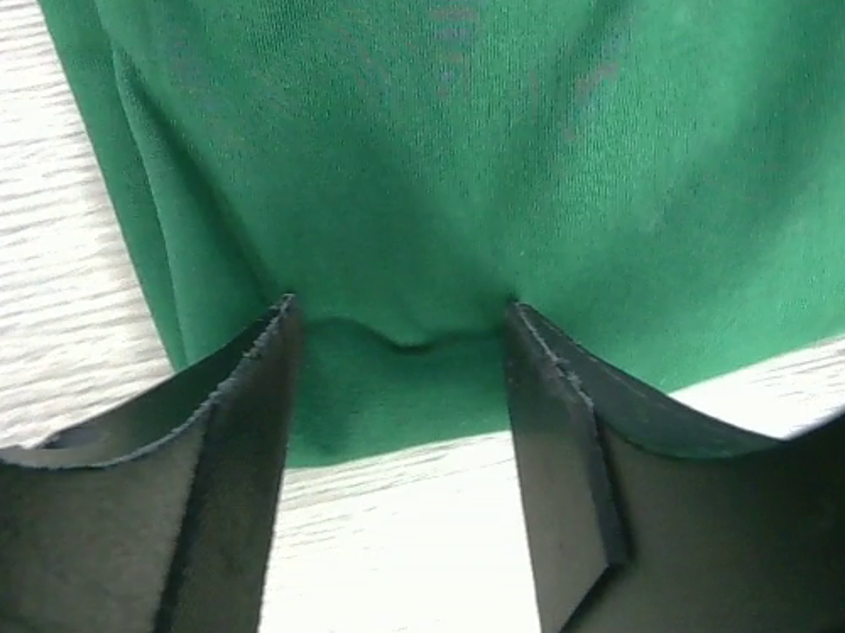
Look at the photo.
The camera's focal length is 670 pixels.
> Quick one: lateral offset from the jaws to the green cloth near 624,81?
right by 0.05 metres
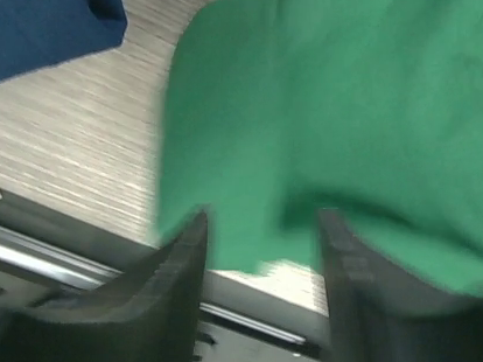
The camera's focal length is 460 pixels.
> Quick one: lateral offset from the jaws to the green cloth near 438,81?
right by 0.11 metres
